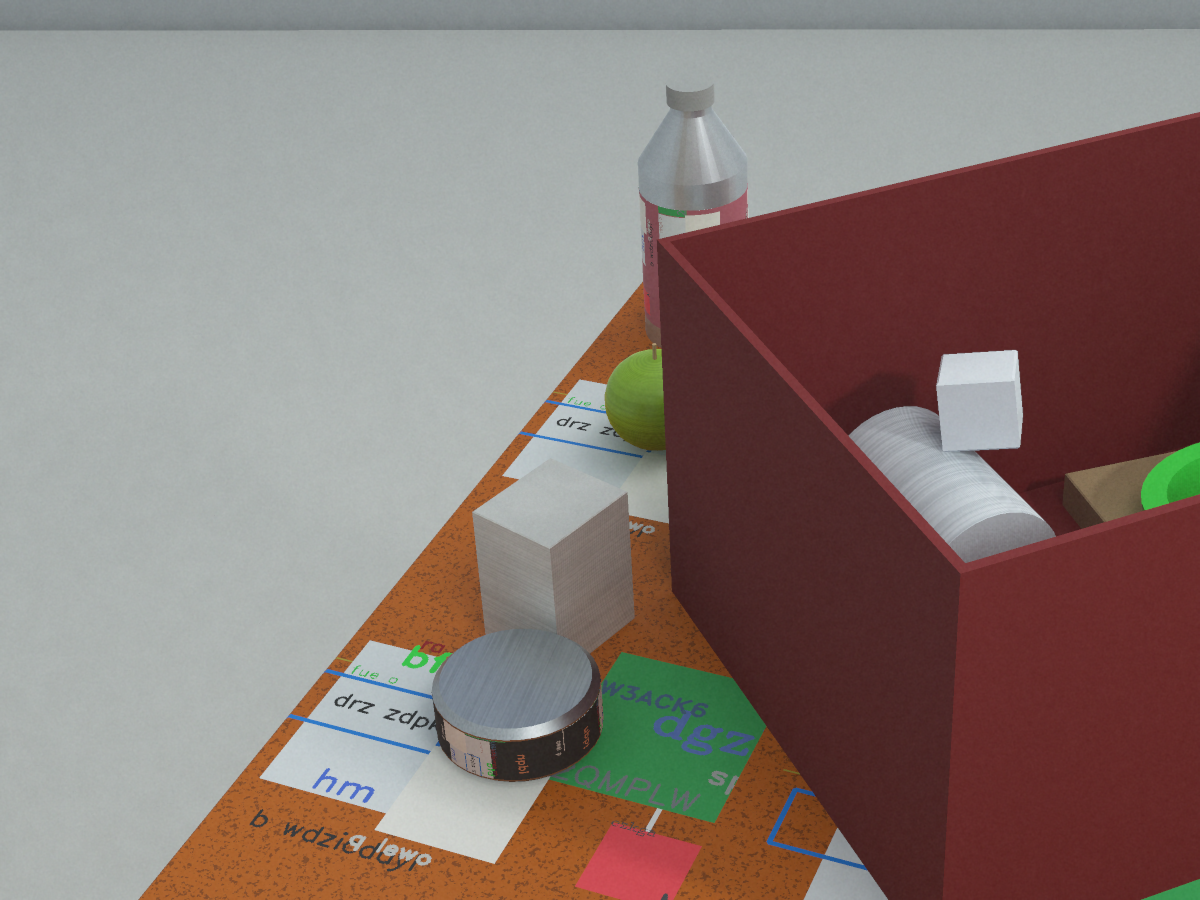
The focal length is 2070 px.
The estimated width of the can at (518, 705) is 8.3cm.
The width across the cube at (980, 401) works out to 4.1cm.
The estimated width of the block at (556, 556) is 8.1cm.
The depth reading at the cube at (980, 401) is 104.0cm.
